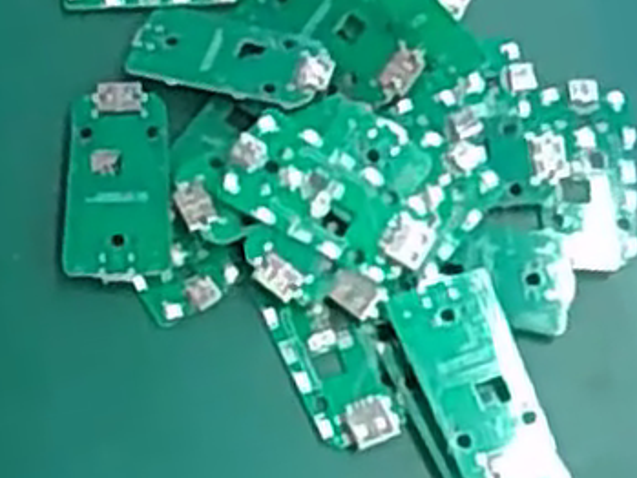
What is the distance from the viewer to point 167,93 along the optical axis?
1.304 feet

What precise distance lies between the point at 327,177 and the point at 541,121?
0.252 ft

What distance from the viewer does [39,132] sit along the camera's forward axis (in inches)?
15.37

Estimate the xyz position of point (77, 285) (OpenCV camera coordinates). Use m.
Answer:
(-0.072, 0.014, 0.375)

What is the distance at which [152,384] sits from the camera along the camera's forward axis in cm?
37.2

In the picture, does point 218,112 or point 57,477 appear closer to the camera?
point 57,477

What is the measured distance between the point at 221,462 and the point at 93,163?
99 millimetres

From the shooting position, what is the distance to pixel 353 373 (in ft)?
1.23

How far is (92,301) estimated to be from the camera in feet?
1.23

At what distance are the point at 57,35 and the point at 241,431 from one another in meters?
0.14

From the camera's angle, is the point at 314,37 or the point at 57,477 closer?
the point at 57,477

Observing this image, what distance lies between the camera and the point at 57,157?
386 millimetres

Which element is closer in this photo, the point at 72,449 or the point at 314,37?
the point at 72,449

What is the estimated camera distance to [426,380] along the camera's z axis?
369 mm

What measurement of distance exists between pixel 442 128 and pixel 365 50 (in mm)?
35

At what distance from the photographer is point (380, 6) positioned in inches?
16.18

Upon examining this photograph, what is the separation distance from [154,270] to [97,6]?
95mm

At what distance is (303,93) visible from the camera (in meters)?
0.39

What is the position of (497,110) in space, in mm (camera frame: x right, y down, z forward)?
(57, -41, 409)

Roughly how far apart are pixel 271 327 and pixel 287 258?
0.84 inches

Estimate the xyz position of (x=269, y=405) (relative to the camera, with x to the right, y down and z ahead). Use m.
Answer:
(-0.014, 0.049, 0.371)
